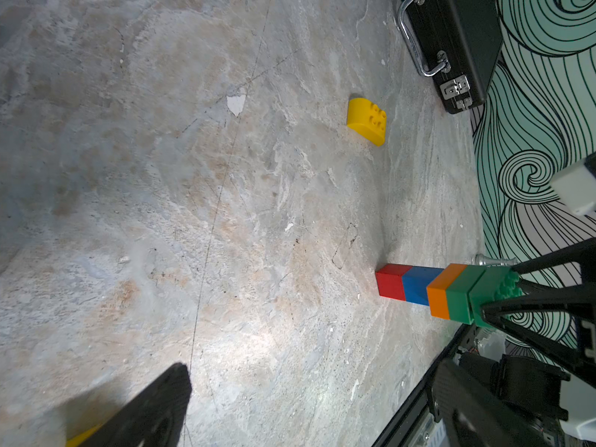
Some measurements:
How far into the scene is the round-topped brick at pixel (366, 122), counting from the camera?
Along the camera's viewing axis, the round-topped brick at pixel (366, 122) is 11.8 inches out.

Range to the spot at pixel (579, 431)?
The range from the camera to the spot at pixel (579, 431) is 11.2 inches.

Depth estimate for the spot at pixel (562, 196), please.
Relative to the camera, the spot at pixel (562, 196) sits at a depth of 6.5 inches.

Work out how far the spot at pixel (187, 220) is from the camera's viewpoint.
The estimated depth of the spot at pixel (187, 220) from the camera is 7.8 inches.

